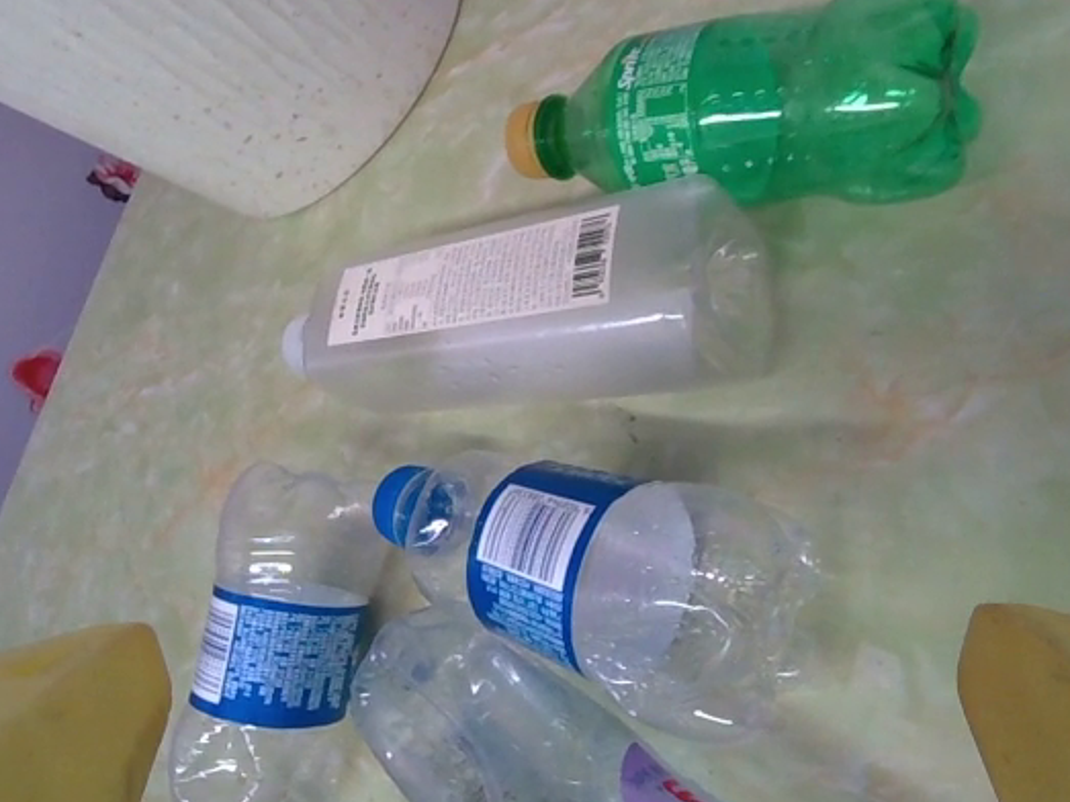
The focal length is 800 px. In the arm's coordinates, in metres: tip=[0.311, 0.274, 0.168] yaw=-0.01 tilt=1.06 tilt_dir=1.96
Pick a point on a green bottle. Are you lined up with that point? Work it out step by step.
Green bottle: pixel (837, 101)
Where the gripper would land if it went straight down: (903, 711)
Gap right in the picture ≈ 0.030 m (as if seen from straight overhead; perspective puts the point's pixel left of the landing spot)
Gap up in the picture ≈ 0.149 m
Picture right, in the arm's axes = (cos(yaw), sin(yaw)) = (cos(-0.01), sin(-0.01)) = (1.000, -0.010)
Picture up, in the arm's axes = (-sin(yaw), cos(yaw)) = (0.010, 1.000)
Move = gap right * picture right + gap up * picture up = 0.030 * (1.000, -0.010) + 0.149 * (0.010, 1.000) = (0.031, 0.149) m
Goal = tip + move = (0.311, 0.274) + (0.031, 0.149) = (0.342, 0.423) m
Length of the move = sqrt(0.031^2 + 0.149^2) = 0.152 m
Lined up (within 0.02 m)? 0.152 >= 0.02, so no
